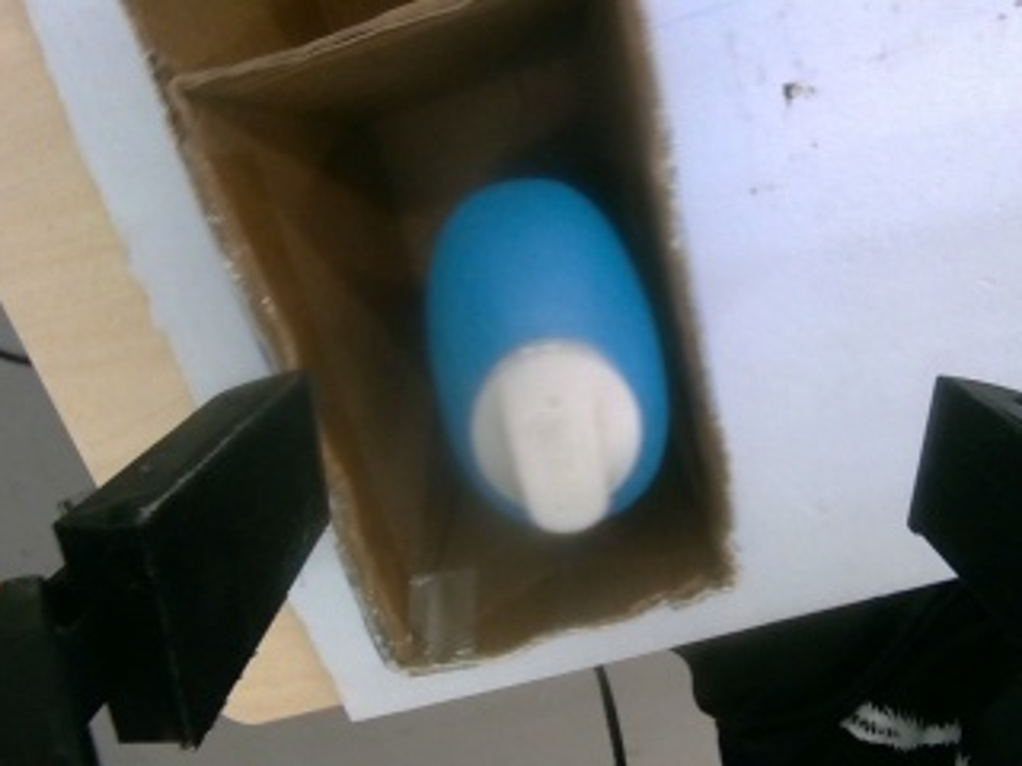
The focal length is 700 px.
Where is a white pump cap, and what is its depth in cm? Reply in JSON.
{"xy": [557, 422], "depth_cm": 13.0}
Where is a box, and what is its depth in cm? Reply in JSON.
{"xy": [336, 199], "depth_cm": 22.8}
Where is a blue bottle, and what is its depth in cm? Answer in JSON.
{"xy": [541, 327], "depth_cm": 14.7}
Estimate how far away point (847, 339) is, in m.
0.322
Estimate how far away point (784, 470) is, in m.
0.340
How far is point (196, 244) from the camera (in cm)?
31.8
